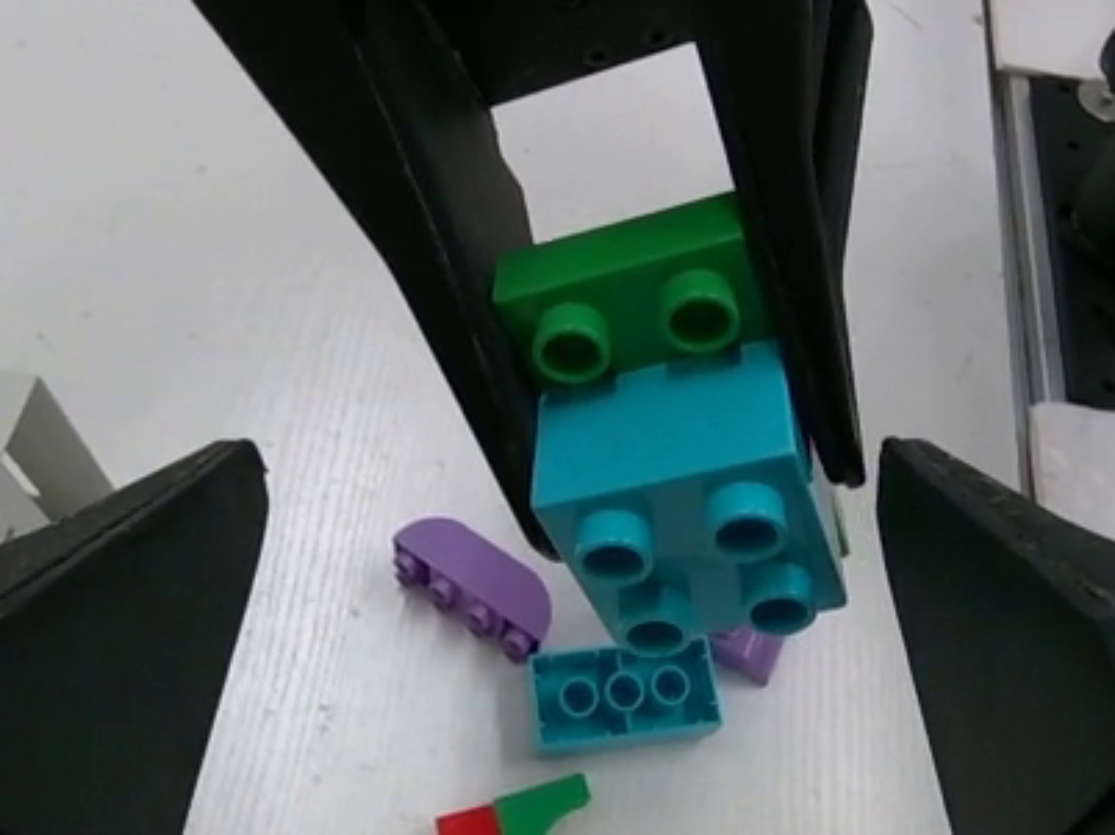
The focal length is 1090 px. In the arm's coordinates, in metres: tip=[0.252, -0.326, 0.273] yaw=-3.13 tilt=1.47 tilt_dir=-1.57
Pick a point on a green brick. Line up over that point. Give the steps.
Green brick: pixel (642, 289)
Going straight down, the gripper lands at: (561, 463)
Gap right in the image: about 0.008 m
Gap up in the image: about 0.008 m
Image right, in the arm's axes = (cos(yaw), sin(yaw)) = (cos(-3.13), sin(-3.13)) = (-1.000, -0.012)
Image up, in the arm's axes = (-sin(yaw), cos(yaw)) = (0.012, -1.000)
Move = gap right * image right + gap up * image up = 0.008 * (-1.000, -0.012) + 0.008 * (0.012, -1.000) = (-0.008, -0.008) m
New position = tip + move = (0.252, -0.326) + (-0.008, -0.008) = (0.244, -0.334) m
Distance to move = sqrt((-0.008)^2 + (-0.008)^2) = 0.011 m
Already lined up (within 0.02 m)? 0.011 < 0.02, so yes
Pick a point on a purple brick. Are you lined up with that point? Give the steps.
Purple brick: pixel (470, 578)
Going straight down, the gripper lands at: (561, 463)
Gap right in the image: about -0.020 m
Gap up in the image: about 0.070 m (as if seen from straight overhead; perspective puts the point's pixel below the landing spot)
Image right, in the arm's axes = (cos(yaw), sin(yaw)) = (cos(-3.13), sin(-3.13)) = (-1.000, -0.012)
Image up, in the arm's axes = (-sin(yaw), cos(yaw)) = (0.012, -1.000)
Move = gap right * image right + gap up * image up = -0.020 * (-1.000, -0.012) + 0.070 * (0.012, -1.000) = (0.021, -0.070) m
New position = tip + move = (0.252, -0.326) + (0.021, -0.070) = (0.273, -0.396) m
Distance to move = sqrt(0.021^2 + (-0.070)^2) = 0.073 m
Lined up (within 0.02 m)? 0.073 >= 0.02, so no
